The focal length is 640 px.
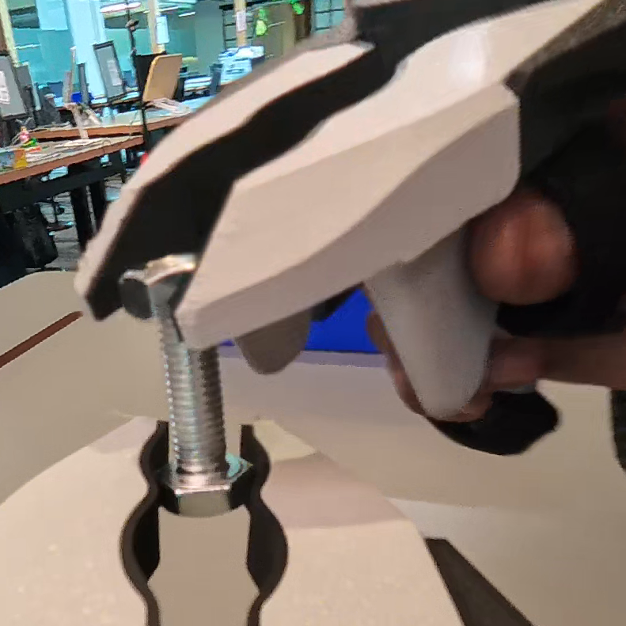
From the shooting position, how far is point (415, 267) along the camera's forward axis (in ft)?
0.368

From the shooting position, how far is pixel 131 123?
357.5 cm

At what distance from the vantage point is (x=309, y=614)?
0.075m

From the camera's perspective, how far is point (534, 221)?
0.120 m

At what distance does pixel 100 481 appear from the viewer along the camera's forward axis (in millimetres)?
97

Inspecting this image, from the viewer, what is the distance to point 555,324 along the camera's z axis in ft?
0.442

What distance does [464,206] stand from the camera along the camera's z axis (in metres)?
0.106
